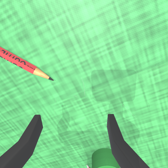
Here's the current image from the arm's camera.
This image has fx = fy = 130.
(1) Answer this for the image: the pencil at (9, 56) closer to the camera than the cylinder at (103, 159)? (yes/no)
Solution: yes
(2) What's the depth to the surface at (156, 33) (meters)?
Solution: ~0.13 meters
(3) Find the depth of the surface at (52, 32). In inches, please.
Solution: ~5 inches
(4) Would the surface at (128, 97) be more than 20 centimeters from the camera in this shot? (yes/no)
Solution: no
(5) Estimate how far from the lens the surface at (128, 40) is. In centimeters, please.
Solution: ~13 centimeters
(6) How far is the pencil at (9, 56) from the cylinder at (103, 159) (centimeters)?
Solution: ~18 centimeters
